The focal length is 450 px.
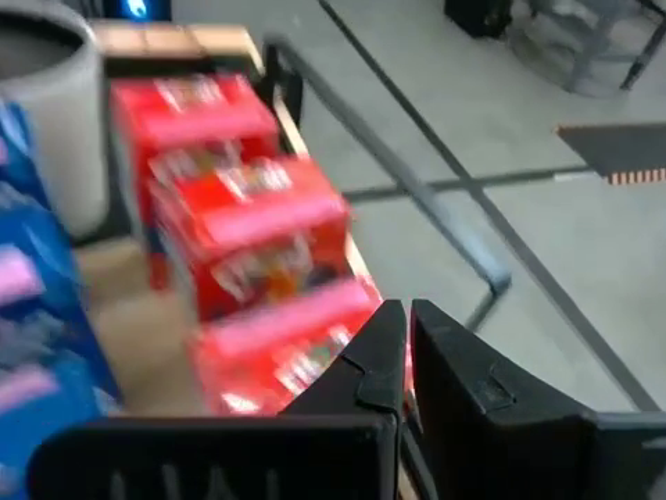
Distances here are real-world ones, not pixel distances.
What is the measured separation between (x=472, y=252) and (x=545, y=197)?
1.959 meters

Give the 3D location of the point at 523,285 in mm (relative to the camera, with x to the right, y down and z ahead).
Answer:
(672, 124, 1531)

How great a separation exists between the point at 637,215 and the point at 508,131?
0.729 m

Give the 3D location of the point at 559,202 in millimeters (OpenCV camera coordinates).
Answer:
(998, -210, 1897)

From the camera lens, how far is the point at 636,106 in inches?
105.42

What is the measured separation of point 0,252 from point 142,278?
150mm

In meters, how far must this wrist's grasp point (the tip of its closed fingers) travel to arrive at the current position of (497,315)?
1.427

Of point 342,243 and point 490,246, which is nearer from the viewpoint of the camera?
point 342,243

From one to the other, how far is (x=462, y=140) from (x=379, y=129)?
0.404 m

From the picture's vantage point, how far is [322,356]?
14.6 centimetres

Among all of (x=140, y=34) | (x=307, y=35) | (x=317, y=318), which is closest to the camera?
(x=317, y=318)

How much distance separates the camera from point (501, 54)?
2.889 metres

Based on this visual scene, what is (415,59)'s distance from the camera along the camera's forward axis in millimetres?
2634

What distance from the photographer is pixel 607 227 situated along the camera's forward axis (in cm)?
182.3

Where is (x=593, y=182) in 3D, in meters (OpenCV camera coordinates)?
(1.240, -0.320, 2.038)

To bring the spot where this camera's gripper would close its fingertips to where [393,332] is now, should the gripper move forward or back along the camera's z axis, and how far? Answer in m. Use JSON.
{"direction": "back", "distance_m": 0.023}

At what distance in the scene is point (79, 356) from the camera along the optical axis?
0.587ft

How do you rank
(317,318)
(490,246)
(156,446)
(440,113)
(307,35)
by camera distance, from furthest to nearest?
(307,35) → (440,113) → (490,246) → (317,318) → (156,446)

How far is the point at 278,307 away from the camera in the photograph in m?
0.156

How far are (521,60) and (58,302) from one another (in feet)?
10.799

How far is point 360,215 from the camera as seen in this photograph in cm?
165.8

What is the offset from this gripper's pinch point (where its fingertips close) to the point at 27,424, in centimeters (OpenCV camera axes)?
(-9.7, 2.5, 1.2)

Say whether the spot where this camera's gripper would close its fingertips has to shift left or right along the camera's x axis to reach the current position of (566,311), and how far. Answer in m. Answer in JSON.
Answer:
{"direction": "right", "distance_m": 0.782}

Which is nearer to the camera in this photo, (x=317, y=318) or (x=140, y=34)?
(x=317, y=318)

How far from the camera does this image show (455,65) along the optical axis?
2663 millimetres

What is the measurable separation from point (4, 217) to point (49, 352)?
4.8 cm

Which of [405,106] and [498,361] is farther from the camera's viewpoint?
[405,106]
